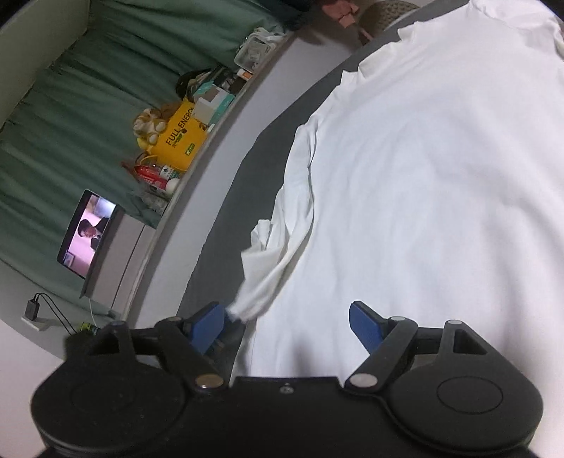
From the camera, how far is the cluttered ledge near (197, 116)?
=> 122.0 centimeters.
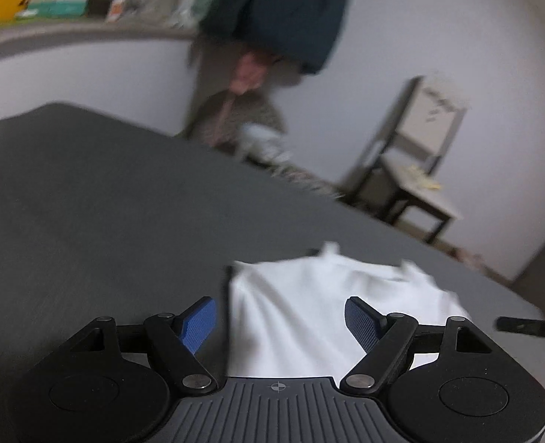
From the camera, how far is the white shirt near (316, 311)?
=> 26.9 centimeters.
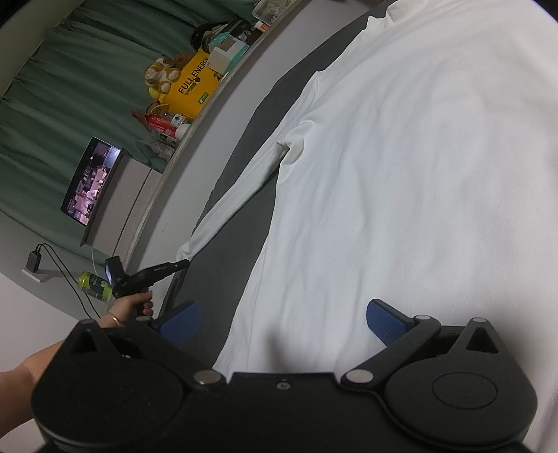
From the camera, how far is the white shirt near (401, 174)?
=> 18.3 centimeters.
